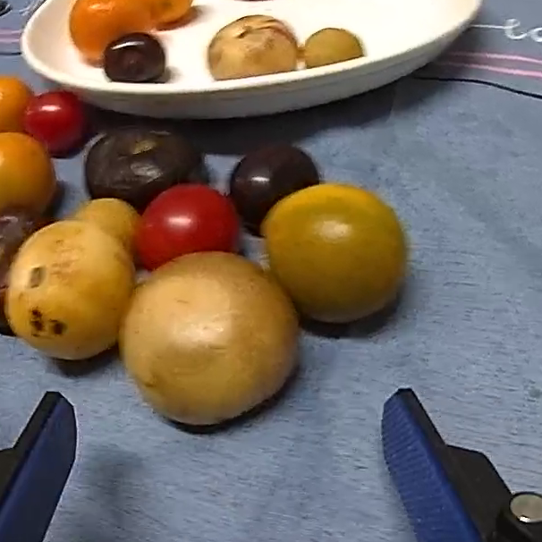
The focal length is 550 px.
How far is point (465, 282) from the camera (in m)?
0.153
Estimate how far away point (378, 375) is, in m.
0.139
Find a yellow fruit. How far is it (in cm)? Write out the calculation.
Pixel: (337, 250)
Edge pixels: (320, 184), (354, 319)
Size in pixels = sqrt((354 - 320)**2 + (319 - 184)**2) = 139 px
Actual size ~ 3.7 cm
Depth = focal length * actual size / size in pixels = 550 * 3.7 / 139 = 14.6 cm
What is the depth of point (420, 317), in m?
0.148
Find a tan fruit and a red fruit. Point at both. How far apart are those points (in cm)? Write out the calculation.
Tan fruit: at (213, 331), depth ~ 12.5 cm
Red fruit: at (188, 218), depth ~ 16.0 cm
Difference in the image plane ~ 3.0 cm
Depth difference = 16.0 - 12.5 = 3.5 cm
Distance = sqrt(difference in the image plane**2 + depth difference**2) = sqrt(3.0**2 + 3.5**2) = 4.6 cm
